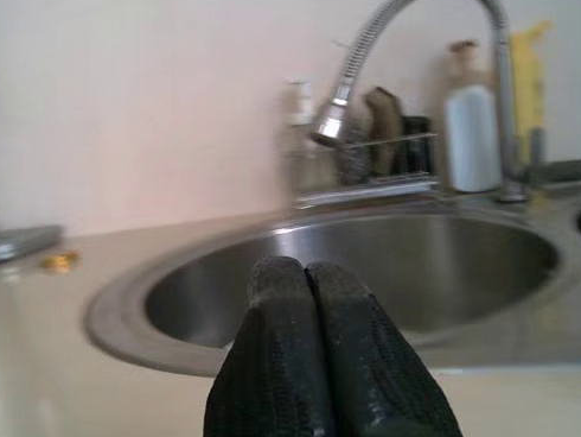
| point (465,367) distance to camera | 23.1 cm |
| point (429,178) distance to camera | 62.7 cm |
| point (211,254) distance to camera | 56.5 cm |
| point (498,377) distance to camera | 21.9 cm |
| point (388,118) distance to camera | 61.1 cm |
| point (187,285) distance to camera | 52.5 cm |
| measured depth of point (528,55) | 60.3 cm |
